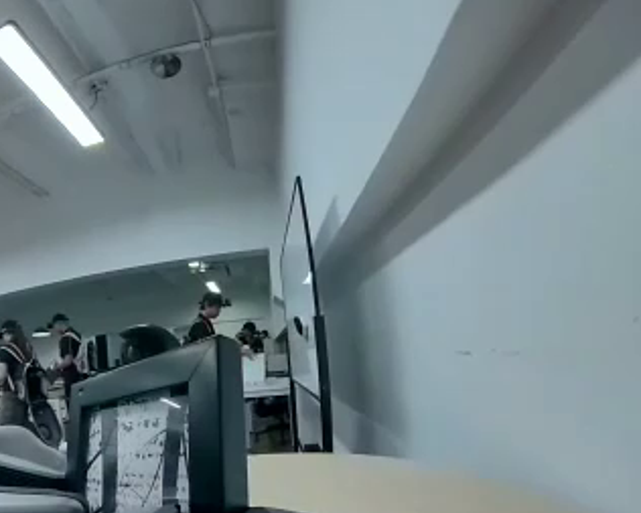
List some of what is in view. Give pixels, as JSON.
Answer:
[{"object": "white wall", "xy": [585, 236]}]

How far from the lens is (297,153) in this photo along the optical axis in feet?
7.033

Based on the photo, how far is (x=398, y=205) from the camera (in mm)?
1156

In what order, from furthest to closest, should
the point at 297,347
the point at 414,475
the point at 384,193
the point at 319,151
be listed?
1. the point at 297,347
2. the point at 319,151
3. the point at 384,193
4. the point at 414,475

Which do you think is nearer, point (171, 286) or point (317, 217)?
point (317, 217)

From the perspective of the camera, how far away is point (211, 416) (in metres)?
0.089

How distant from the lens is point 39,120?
2075 millimetres

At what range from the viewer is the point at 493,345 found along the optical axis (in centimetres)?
70.3

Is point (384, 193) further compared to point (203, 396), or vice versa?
point (384, 193)

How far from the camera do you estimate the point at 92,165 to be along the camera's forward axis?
292.8 centimetres

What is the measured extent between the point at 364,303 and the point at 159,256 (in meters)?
2.480

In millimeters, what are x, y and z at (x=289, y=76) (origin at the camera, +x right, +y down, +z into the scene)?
(-139, -1151, 1962)

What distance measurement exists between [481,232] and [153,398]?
80.3cm

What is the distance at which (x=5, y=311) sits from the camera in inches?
121.48

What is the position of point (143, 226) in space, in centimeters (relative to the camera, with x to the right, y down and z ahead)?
(-194.2, -44.2, 315.0)

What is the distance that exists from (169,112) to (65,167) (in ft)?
4.713

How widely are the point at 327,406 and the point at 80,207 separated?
3.661m

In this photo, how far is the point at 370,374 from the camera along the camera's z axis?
1.534 meters
